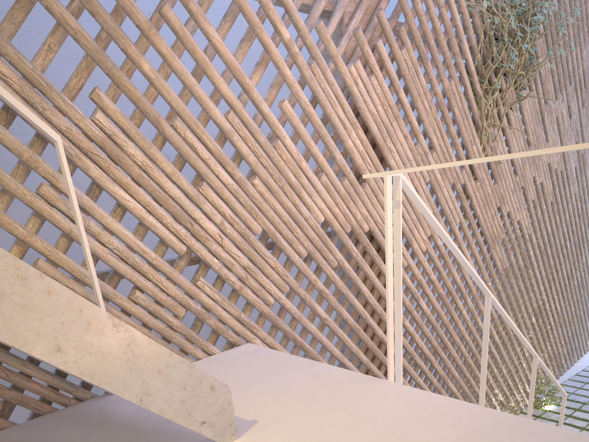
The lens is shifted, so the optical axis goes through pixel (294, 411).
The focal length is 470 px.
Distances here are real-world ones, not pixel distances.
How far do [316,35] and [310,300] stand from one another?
2665 mm

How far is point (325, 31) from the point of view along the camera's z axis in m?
1.62

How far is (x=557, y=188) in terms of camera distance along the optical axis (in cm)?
348

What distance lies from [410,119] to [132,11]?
4.31ft

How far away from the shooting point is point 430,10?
2.01 meters

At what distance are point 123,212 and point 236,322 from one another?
481mm

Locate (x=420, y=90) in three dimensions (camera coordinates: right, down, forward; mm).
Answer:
(552, -1402, 2070)

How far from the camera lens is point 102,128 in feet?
3.91

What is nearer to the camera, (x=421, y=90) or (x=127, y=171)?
(x=127, y=171)

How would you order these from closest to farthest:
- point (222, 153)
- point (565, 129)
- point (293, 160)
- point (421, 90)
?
point (222, 153) → point (293, 160) → point (421, 90) → point (565, 129)

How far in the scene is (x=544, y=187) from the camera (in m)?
3.32

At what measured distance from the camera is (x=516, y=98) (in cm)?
272

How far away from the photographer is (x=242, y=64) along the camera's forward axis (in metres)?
3.06

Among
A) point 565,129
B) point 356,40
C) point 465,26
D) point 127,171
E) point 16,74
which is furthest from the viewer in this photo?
point 565,129

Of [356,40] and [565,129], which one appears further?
[565,129]

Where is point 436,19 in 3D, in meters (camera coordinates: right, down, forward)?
(0.61, -1.69, 2.04)

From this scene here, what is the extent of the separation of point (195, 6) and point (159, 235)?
61cm

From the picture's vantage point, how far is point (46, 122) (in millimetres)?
1100

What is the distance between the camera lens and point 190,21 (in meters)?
1.35

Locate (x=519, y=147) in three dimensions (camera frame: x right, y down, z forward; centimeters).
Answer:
(137, -161, 289)

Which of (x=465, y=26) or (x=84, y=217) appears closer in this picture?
(x=84, y=217)

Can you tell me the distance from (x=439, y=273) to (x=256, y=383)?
5.53 feet

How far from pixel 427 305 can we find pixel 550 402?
7.21ft
